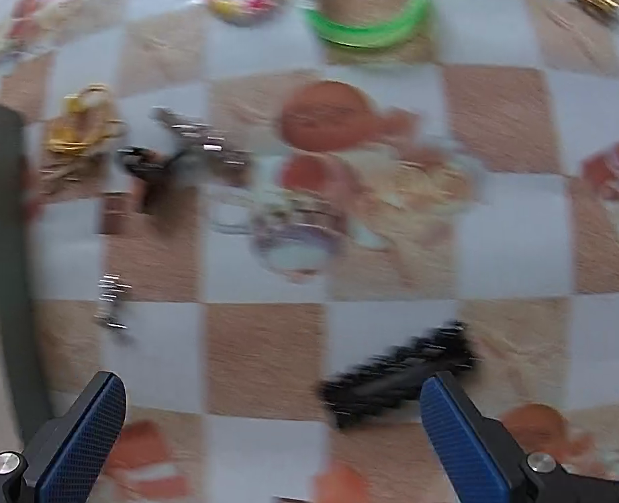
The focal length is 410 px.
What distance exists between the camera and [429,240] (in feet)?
0.653

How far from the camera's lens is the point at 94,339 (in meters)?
0.221

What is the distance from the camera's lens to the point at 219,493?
7.95 inches

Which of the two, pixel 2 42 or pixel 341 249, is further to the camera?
pixel 2 42

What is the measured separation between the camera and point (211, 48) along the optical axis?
0.737 feet

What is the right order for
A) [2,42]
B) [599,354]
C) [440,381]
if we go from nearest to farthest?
[440,381] < [599,354] < [2,42]

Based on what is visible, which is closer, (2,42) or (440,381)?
(440,381)

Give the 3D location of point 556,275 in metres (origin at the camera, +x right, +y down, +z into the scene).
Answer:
(0.129, 0.011, 0.188)

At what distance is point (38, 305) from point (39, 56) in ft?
0.642

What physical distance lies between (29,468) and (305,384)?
0.154 m

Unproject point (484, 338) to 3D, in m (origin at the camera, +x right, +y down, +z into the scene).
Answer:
(0.088, 0.042, 0.191)

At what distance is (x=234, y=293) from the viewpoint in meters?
0.211

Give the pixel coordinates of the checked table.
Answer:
(516, 211)

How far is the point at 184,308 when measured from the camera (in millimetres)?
214

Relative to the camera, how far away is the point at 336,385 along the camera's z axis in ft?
0.644

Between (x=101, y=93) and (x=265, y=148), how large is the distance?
12.5cm

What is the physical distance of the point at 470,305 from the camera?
7.62 inches

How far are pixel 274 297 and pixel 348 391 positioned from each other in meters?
0.060
